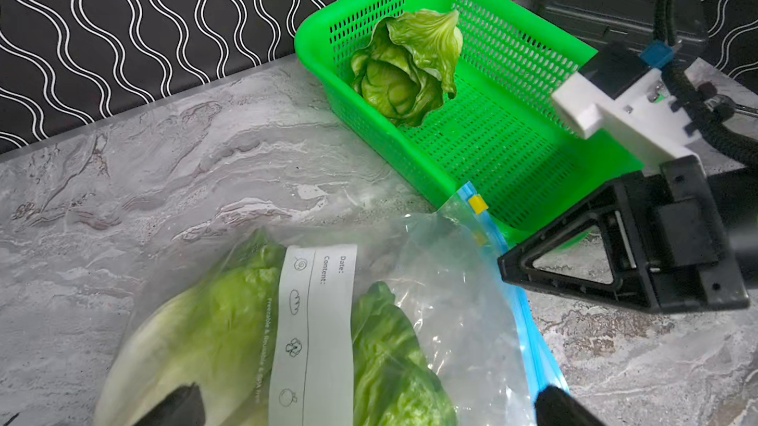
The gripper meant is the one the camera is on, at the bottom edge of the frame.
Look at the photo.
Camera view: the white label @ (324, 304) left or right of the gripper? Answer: Left.
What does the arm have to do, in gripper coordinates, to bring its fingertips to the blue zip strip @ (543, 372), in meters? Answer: Right: 0.124 metres / down: 0.123 metres / forward: 0.113 metres.
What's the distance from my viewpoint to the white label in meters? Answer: Approximately 0.235 metres.
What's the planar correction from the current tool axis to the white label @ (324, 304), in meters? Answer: Left: 0.031 metres / down: 0.070 metres.
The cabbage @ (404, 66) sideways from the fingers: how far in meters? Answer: Right: 0.037 metres.
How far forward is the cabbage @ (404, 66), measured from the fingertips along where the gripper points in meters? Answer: Approximately 0.355 metres.
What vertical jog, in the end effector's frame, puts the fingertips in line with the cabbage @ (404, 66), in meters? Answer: Up: 0.047 metres.
